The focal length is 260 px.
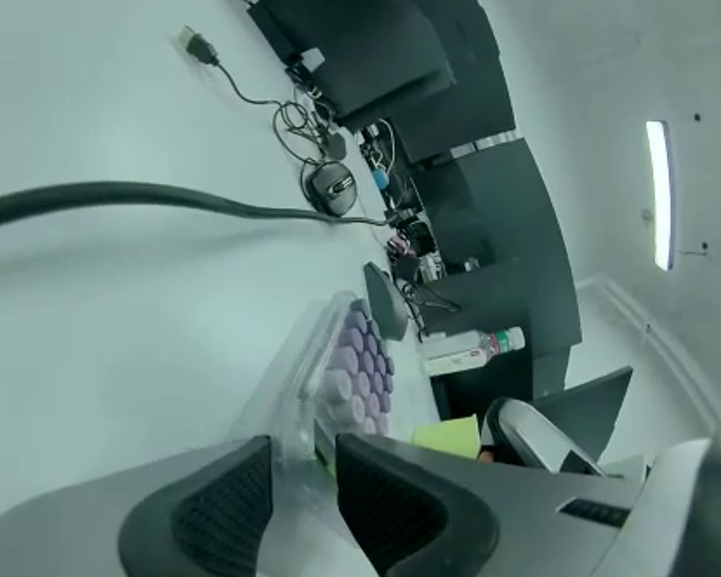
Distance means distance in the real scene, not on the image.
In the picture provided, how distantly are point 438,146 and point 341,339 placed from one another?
0.760m

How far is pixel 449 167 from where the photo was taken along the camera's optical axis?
28.14 inches

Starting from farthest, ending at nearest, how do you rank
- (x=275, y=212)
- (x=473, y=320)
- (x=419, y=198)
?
(x=419, y=198) > (x=473, y=320) > (x=275, y=212)

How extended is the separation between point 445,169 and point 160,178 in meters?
0.762

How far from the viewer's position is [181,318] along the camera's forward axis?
82 millimetres

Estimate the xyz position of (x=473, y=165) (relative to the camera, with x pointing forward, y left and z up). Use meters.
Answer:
(0.704, -0.321, 0.337)

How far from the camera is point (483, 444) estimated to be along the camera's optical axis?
0.582 ft

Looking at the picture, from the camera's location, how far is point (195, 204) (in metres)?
0.079

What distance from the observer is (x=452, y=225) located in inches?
28.45

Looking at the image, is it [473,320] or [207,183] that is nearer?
[207,183]

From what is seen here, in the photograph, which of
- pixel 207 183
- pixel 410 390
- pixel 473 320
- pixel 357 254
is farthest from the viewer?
pixel 473 320

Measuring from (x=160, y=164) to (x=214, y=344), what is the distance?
8.6cm

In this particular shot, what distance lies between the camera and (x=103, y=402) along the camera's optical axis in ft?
0.155

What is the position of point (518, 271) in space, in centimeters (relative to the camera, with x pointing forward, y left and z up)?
(52.8, -32.7, 3.6)

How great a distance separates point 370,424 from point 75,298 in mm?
144

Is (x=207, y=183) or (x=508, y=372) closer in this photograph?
(x=207, y=183)

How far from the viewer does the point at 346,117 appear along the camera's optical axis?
0.476m

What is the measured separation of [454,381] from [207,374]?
0.674 m

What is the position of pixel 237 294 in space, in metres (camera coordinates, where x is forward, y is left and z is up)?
(0.115, 0.058, -0.002)

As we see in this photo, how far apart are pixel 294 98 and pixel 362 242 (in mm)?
232

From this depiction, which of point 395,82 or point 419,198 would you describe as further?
point 419,198

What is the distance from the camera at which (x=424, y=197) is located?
732 mm

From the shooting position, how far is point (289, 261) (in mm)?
170
